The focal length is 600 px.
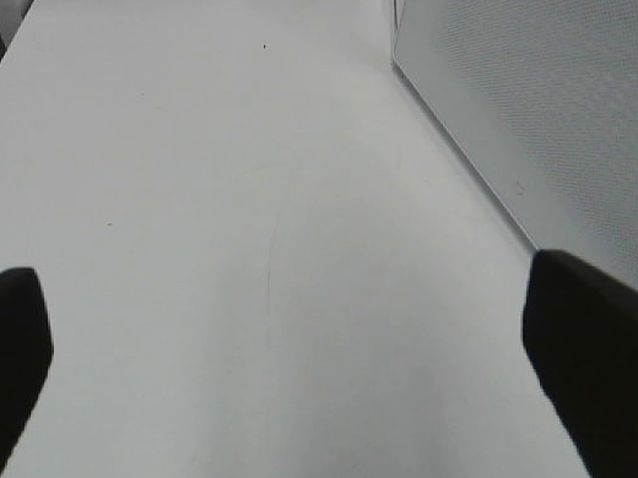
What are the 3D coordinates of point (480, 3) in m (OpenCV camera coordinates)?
(0.106, -0.155, 0.395)

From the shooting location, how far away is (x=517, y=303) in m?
0.42

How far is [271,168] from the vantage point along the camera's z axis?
1.523 ft

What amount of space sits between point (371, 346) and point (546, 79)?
0.19 m

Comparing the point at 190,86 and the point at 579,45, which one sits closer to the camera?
the point at 579,45

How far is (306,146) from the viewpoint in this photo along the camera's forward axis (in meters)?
0.48

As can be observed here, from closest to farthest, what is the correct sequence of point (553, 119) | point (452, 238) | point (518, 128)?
point (553, 119)
point (518, 128)
point (452, 238)

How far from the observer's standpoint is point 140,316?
38.9 cm

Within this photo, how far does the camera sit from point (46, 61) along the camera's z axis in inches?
20.18

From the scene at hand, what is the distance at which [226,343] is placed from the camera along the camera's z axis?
383 millimetres

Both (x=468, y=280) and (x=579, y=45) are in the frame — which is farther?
(x=468, y=280)

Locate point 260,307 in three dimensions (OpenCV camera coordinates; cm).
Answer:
(-3.8, 4.4, 39.9)

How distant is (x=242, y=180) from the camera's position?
0.46 meters

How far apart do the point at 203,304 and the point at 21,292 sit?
11.45 inches

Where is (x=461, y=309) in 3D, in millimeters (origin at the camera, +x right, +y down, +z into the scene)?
(94, 46, 410)

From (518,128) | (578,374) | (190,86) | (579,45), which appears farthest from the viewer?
(190,86)

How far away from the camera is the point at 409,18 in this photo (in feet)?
1.58

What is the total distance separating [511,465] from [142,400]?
0.697ft

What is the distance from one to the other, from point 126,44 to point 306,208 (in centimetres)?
24.1

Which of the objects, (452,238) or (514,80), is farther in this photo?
(452,238)

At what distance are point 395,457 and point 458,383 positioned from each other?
0.06 meters

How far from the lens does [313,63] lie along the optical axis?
535 mm

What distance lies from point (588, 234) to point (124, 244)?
29.8cm
